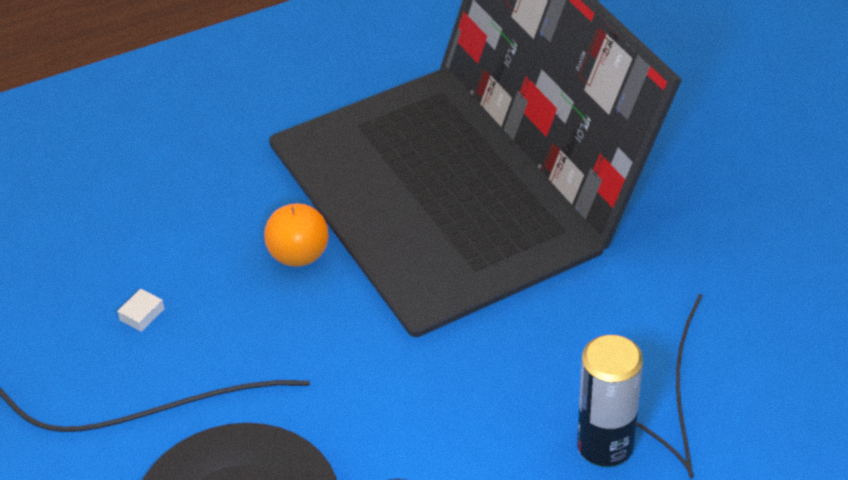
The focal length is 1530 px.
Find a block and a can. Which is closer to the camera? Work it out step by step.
Block: at (141, 310), depth ~ 155.5 cm
Can: at (609, 400), depth ~ 134.4 cm
Compare the depths: 134.4 < 155.5
Closer: can
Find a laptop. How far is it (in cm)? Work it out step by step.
Position in the image: (488, 157)
Opposite edges: (351, 255), (646, 46)
Apparent span = sqrt((646 - 351)**2 + (255 - 46)**2) = 362 px
True span ~ 37.2 cm
Depth = focal length * true span / apparent span = 1530 * 37.2 / 362 = 157.2 cm
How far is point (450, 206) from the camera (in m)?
1.646
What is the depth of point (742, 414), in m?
1.457
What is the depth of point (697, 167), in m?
1.693
